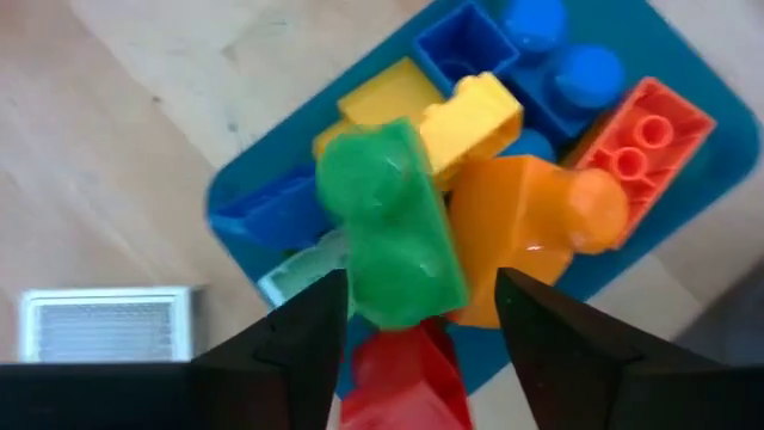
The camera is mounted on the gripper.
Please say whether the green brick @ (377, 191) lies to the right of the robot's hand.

No.

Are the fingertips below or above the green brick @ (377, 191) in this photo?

Below.

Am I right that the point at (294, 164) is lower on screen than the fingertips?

No.

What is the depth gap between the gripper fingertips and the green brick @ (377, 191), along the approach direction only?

1.4 centimeters.

